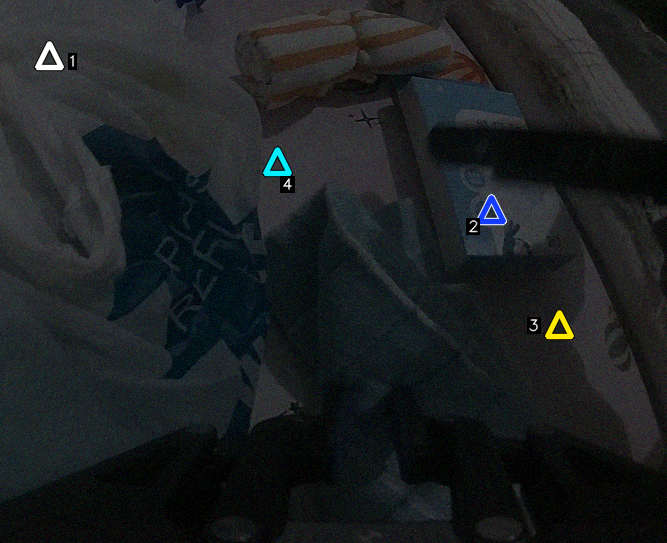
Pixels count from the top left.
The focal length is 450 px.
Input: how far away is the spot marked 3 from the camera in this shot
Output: Its depth is about 0.221 meters.
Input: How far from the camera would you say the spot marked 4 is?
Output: The camera is 0.209 meters from the spot marked 4.
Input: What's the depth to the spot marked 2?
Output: Looks like 0.199 meters.
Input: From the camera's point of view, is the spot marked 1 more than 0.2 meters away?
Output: no
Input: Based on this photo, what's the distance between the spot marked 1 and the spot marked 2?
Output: Just about 0.186 meters.
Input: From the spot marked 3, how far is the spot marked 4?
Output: approx 0.170 meters
